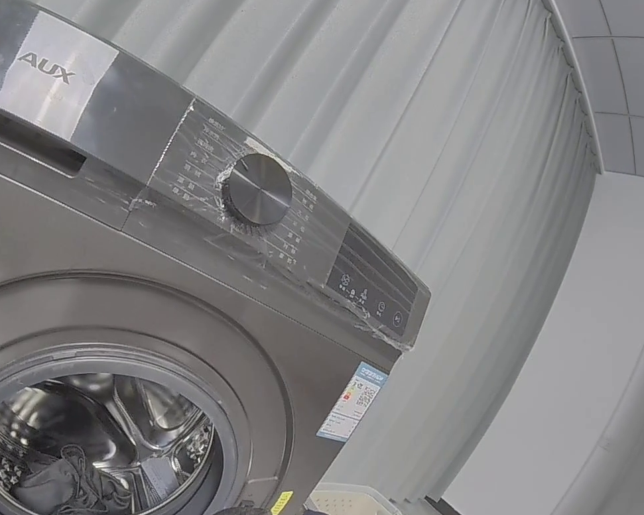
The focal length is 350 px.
Quick check: how far is pixel column 295, row 484 from pixel column 67, row 499?
A) 36.2 centimeters
B) 174.8 centimeters
C) 79.5 centimeters
A) 36.2 centimeters
Quick check: how far is pixel column 310, row 419 from pixel column 428, row 344?
A) 27.9 centimeters
B) 116.9 centimeters
C) 72.5 centimeters
D) 44.9 centimeters
B) 116.9 centimeters
Quick check: how far is pixel column 434, row 345 from pixel column 90, row 65?
A) 236.5 centimeters
B) 151.6 centimeters
B) 151.6 centimeters
Is it pixel column 67, row 499 or pixel column 434, row 345 that's farther from the camera?
A) pixel column 434, row 345
B) pixel column 67, row 499
A) pixel column 434, row 345
what's the gap in depth from pixel column 295, row 484 to pixel column 340, row 480
A) 95.0 centimeters
B) 142.8 centimeters
A) 95.0 centimeters
When you look at this picture and think about how far things are from the camera, which would you say is nearer, pixel column 428, row 344 or pixel column 310, row 419?
A) pixel column 310, row 419
B) pixel column 428, row 344
A) pixel column 310, row 419
Say the depth of pixel column 90, row 65.
A) 11.8 centimeters
B) 6.8 centimeters
C) 20.4 centimeters
C) 20.4 centimeters
